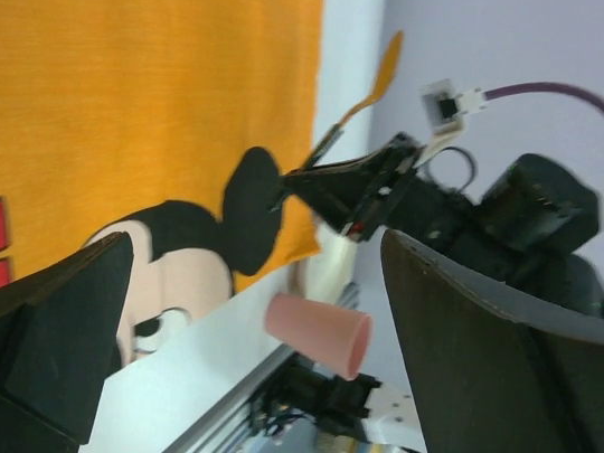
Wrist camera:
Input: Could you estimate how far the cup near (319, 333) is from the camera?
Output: 0.562 metres
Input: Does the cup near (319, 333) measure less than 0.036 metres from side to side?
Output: no
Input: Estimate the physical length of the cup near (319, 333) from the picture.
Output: 0.143 metres
